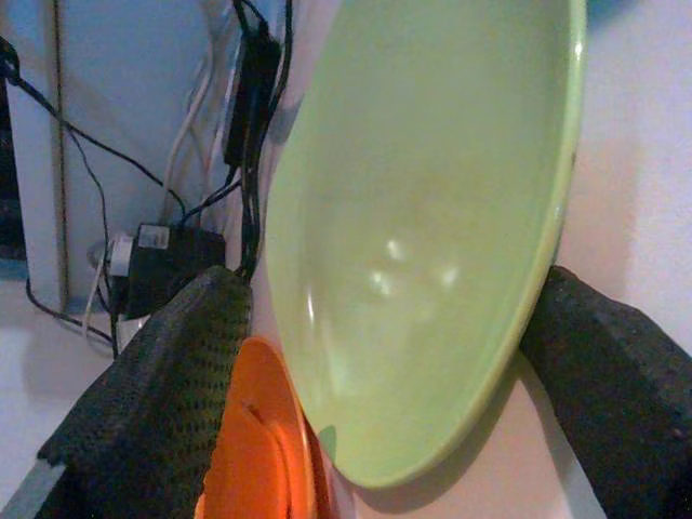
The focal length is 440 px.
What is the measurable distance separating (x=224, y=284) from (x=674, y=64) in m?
0.10

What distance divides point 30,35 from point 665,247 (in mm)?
520

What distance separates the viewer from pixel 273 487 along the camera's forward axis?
231 millimetres

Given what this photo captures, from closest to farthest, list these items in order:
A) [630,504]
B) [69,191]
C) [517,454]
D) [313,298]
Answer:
[630,504] → [517,454] → [313,298] → [69,191]

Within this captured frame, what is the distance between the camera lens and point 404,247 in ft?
0.48

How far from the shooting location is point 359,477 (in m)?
0.13

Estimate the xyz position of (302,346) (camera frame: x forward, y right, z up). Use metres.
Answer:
(0.210, -0.023, -0.041)

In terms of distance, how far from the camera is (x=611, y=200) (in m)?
0.09

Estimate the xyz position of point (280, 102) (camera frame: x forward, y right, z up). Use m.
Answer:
(0.390, -0.063, 0.144)

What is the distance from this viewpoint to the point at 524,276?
8.9cm

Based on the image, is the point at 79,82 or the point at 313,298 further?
the point at 79,82

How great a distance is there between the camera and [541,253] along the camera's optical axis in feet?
0.28

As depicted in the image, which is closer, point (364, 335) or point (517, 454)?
point (517, 454)

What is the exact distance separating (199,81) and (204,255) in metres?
0.20

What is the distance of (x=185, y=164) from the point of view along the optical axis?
1.735 ft

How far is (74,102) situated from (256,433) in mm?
413

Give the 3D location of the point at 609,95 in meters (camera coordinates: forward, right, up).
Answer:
(0.097, 0.058, 0.037)

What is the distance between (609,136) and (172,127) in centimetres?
49.2

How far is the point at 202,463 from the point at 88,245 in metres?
0.63

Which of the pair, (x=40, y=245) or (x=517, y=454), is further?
(x=40, y=245)

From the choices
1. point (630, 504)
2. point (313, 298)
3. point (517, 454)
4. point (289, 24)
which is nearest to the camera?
point (630, 504)

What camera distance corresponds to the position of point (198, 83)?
46.4 cm

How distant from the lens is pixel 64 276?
62.7 centimetres
